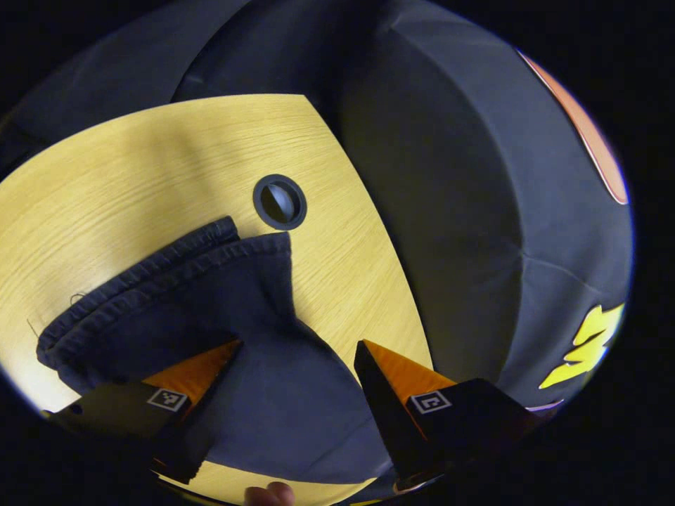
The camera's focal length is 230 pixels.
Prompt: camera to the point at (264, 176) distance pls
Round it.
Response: 7 in

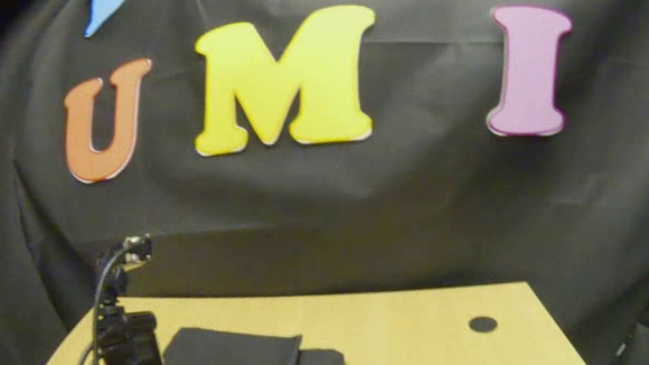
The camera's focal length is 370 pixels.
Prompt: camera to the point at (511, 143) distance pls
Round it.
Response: 25 in

